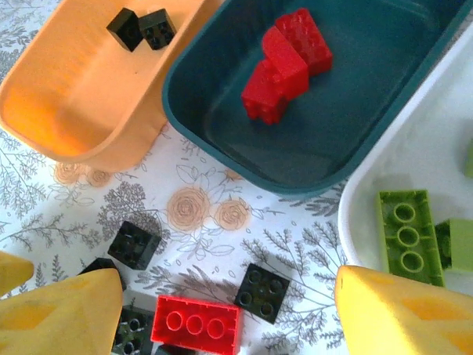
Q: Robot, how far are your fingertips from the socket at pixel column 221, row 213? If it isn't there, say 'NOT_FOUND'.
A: NOT_FOUND
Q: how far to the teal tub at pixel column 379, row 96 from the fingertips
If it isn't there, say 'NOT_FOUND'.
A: ~23.3 cm.
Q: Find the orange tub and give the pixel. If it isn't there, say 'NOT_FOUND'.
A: column 66, row 112
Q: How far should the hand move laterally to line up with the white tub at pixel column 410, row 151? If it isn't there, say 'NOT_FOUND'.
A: 14.5 cm to the right.
